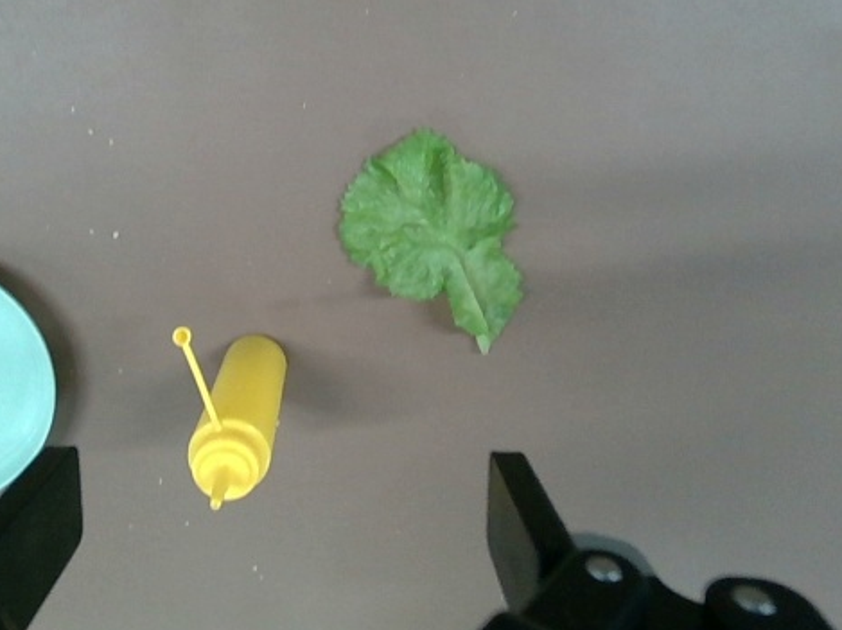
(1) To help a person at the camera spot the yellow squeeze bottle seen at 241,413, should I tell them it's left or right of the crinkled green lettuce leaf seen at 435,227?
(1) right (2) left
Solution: 2
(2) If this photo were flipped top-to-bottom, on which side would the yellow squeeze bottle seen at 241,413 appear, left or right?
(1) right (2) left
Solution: 2
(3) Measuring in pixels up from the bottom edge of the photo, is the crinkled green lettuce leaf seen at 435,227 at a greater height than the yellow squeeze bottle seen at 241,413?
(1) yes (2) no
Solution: 1
